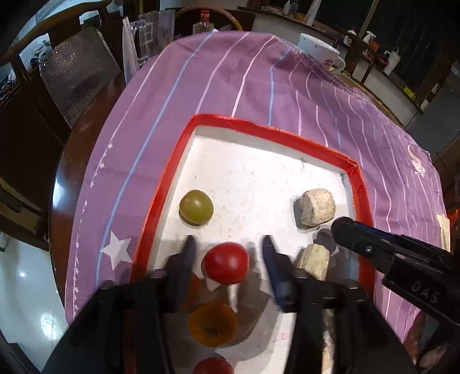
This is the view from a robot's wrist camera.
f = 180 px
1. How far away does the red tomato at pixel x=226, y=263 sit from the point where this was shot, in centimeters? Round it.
11 cm.
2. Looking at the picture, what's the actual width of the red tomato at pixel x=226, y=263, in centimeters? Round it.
3 cm.
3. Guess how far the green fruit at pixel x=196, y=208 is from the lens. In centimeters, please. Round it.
13 cm.
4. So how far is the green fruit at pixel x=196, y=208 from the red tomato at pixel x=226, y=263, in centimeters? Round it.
5 cm.
